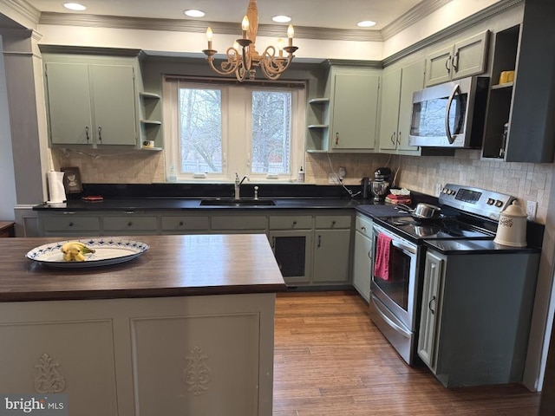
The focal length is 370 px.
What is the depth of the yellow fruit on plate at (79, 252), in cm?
175.5
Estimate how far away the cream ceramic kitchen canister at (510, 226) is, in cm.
226.0
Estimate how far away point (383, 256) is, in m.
2.867
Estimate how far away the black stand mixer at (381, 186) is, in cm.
409.8
